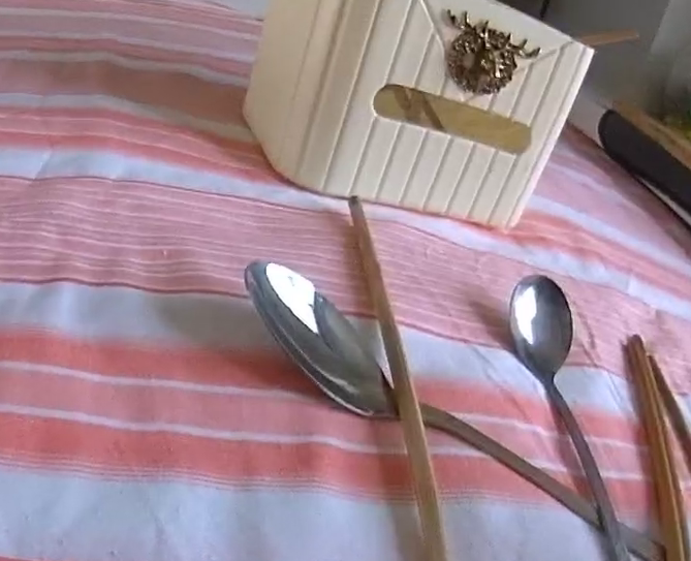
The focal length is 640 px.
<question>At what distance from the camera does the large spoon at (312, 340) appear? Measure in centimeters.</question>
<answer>19.4cm</answer>
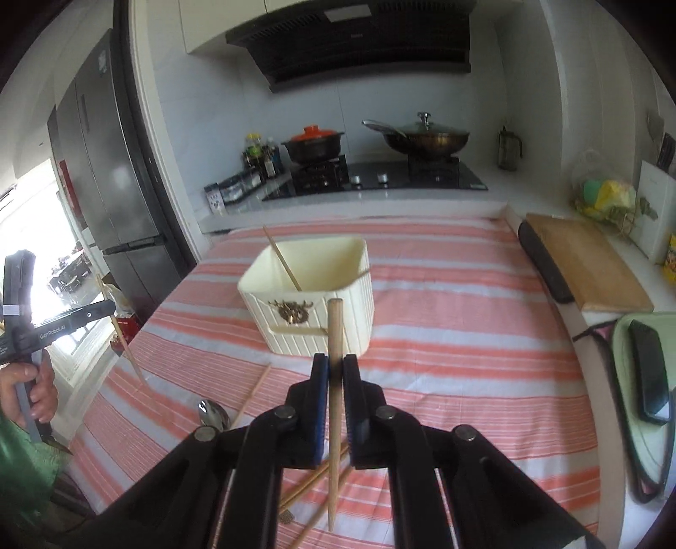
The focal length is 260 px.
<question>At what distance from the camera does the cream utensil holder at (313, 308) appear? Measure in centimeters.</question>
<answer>30.6cm</answer>
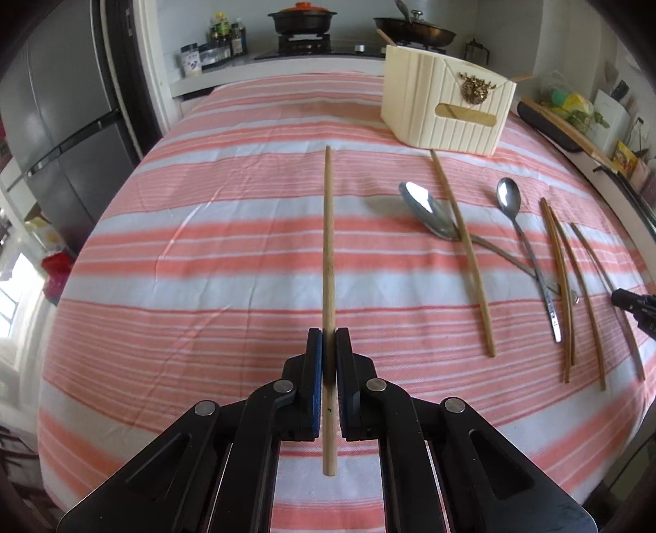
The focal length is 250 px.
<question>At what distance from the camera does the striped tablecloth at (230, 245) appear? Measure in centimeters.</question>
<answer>18.1cm</answer>
